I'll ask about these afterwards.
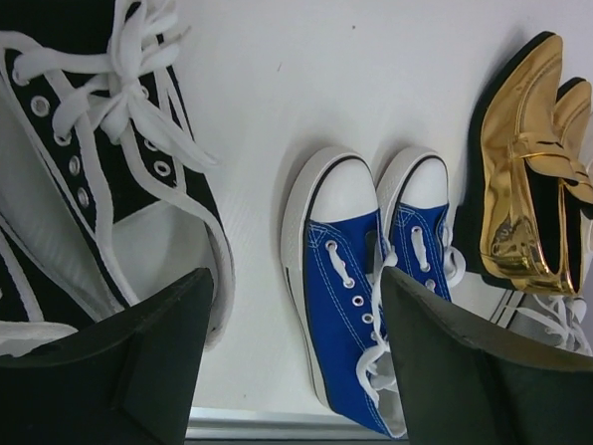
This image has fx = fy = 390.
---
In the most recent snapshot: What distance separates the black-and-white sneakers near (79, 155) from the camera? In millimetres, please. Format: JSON {"result_mm": 161}
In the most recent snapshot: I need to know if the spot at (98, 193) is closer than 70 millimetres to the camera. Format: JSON {"result": false}
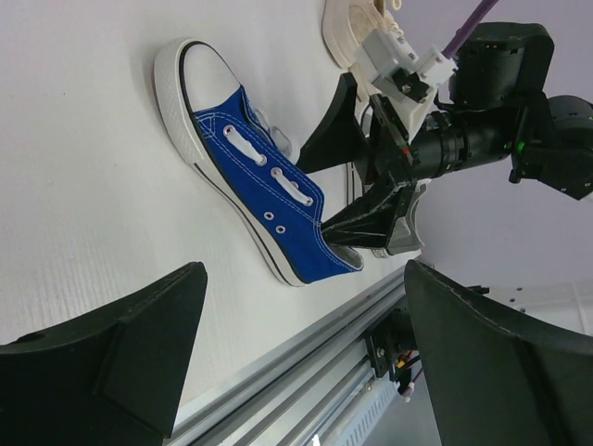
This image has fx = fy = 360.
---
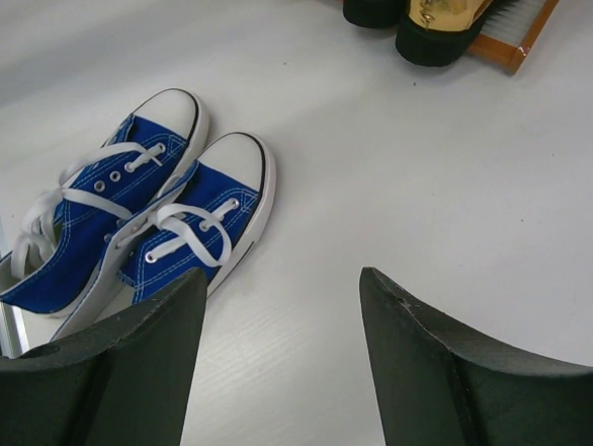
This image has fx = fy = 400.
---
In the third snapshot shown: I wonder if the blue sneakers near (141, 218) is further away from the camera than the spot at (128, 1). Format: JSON {"result": false}
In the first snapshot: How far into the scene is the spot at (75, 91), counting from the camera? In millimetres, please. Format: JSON {"result_mm": 164}
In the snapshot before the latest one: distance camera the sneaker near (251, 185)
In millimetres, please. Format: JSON {"result_mm": 303}
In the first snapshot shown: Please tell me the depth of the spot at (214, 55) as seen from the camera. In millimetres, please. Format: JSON {"result_mm": 270}
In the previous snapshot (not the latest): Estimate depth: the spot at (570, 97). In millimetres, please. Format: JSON {"result_mm": 319}
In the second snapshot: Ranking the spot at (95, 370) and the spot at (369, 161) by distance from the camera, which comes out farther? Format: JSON {"result": "spot at (369, 161)"}
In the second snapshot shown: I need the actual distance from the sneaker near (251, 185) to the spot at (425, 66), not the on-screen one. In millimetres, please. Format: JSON {"result_mm": 157}
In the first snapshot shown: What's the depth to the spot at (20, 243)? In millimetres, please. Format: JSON {"result_mm": 178}
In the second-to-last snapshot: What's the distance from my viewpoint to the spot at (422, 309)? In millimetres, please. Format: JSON {"result_mm": 124}
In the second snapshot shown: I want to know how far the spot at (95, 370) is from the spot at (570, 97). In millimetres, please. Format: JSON {"result_mm": 400}
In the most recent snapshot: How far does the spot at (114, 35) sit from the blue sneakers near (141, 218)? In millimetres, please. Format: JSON {"result_mm": 305}
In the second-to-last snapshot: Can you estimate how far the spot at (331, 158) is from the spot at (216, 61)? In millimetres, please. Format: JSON {"result_mm": 148}
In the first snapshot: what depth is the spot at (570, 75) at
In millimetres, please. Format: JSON {"result_mm": 566}
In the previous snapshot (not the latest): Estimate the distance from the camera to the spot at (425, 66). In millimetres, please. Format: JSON {"result_mm": 234}
